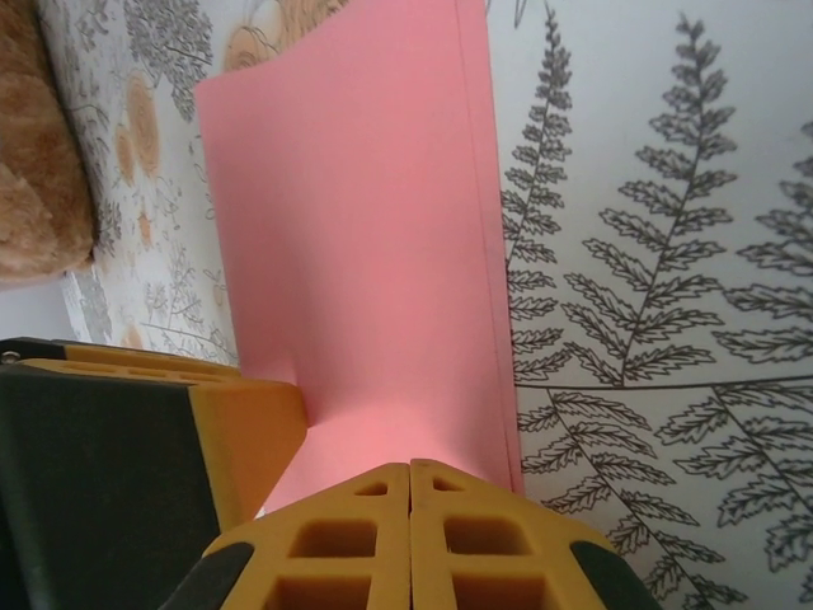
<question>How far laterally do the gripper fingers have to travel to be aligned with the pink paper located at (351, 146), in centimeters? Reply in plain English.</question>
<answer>In the left-right direction, the pink paper located at (351, 146) is displaced from the claw by 1.2cm left.</answer>
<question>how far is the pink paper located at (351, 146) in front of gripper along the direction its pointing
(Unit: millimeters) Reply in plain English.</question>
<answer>Measured along the approach axis, the fingertips are short of the pink paper located at (351, 146) by 40mm.</answer>
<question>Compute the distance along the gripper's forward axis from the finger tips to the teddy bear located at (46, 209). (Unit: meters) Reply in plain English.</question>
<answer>The along-axis distance from the fingertips to the teddy bear located at (46, 209) works out to 0.205m.</answer>
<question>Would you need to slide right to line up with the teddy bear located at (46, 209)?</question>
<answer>No</answer>
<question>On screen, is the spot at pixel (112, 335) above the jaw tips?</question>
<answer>Yes.</answer>
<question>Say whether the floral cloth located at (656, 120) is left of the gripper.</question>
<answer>No</answer>
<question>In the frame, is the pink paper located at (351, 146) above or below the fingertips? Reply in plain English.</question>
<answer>The pink paper located at (351, 146) appears above the fingertips in the frame.</answer>
